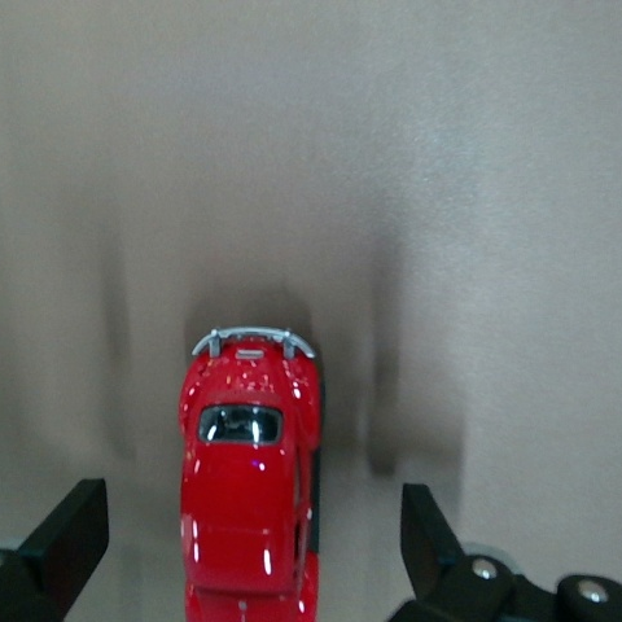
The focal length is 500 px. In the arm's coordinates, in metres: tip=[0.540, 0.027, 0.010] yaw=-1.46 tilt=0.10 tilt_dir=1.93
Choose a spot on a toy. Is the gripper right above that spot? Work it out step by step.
Toy: pixel (249, 467)
Where the gripper would land: (259, 495)
Offset right in the picture ≈ 0.001 m
Offset up in the picture ≈ 0.022 m
Picture right, in the arm's axes = (cos(yaw), sin(yaw)) = (cos(-1.46), sin(-1.46)) = (0.111, -0.994)
Picture up, in the arm's axes = (-sin(yaw), cos(yaw)) = (0.994, 0.111)
Move = offset right × picture right + offset up × picture up = 0.001 × (0.111, -0.994) + 0.022 × (0.994, 0.111) = (0.022, 0.001) m
Goal = tip + move = (0.540, 0.027) + (0.022, 0.001) = (0.562, 0.028) m
Length of the move = √(0.022² + 0.001²) = 0.022 m
Lined up (within 0.02 m)? 0.022 ≥ 0.02, so no
